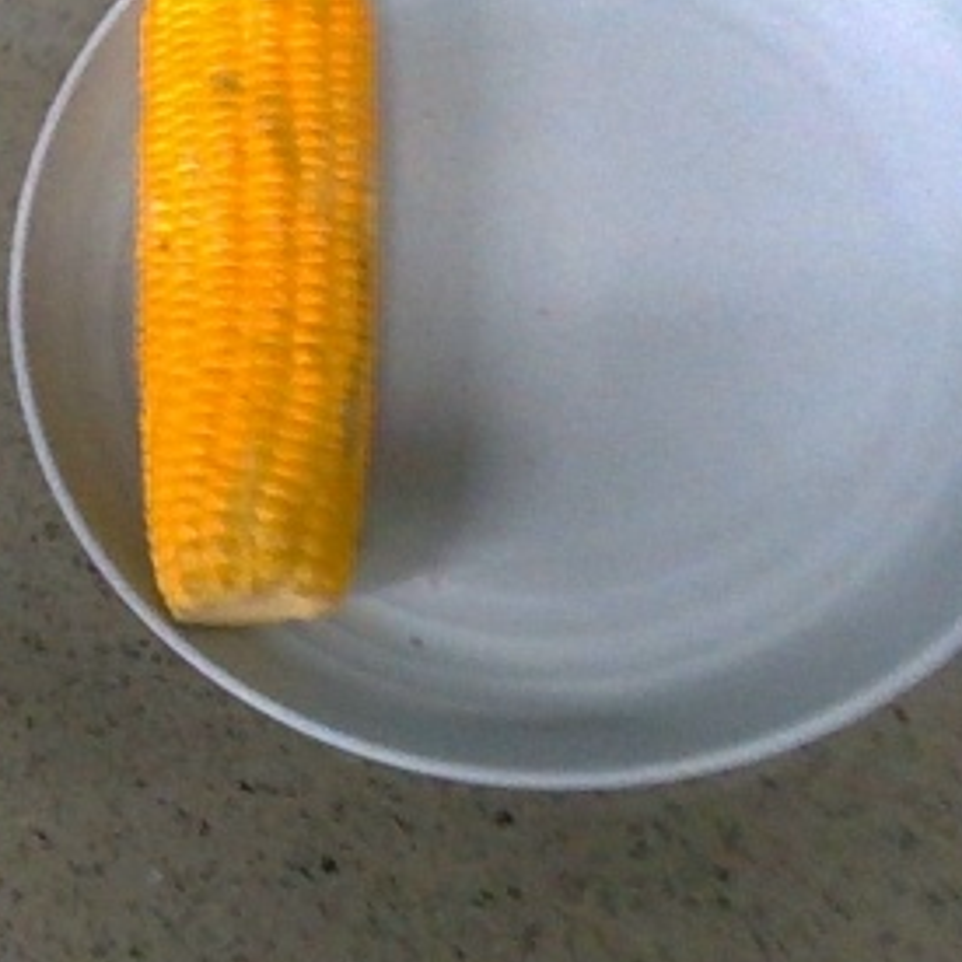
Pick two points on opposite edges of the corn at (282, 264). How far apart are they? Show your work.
Actual size: about 4.6 cm
Endpoints: (136, 262), (371, 266)
Size in the image = sqrt((371 - 136)^2 + (266 - 262)^2) = 235 px
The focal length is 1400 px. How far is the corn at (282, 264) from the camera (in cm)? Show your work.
Depth = focal length * actual size / size in the image = 1400 * 4.6 / 235 = 27.4 cm
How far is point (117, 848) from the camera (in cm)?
27.5
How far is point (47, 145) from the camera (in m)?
0.308
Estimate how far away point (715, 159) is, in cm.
30.5
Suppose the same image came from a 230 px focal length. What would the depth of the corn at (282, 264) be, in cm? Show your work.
Depth = focal length * actual size / size in the image = 230 * 4.6 / 235 = 4.5 cm
